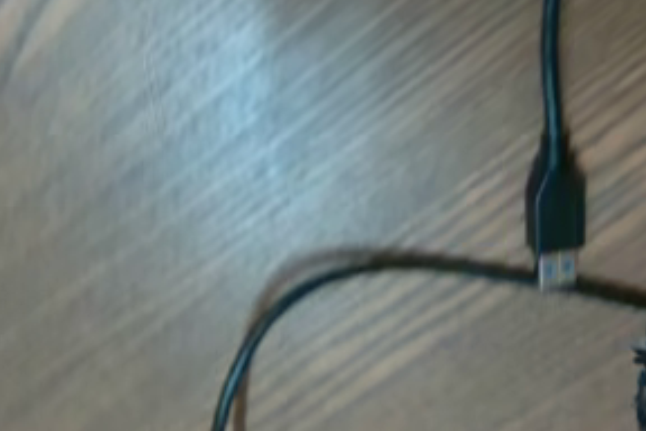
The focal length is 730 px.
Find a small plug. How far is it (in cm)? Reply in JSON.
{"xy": [559, 182], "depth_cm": 22.0}
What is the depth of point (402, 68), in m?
0.219
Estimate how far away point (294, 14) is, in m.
0.217
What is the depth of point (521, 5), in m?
0.208
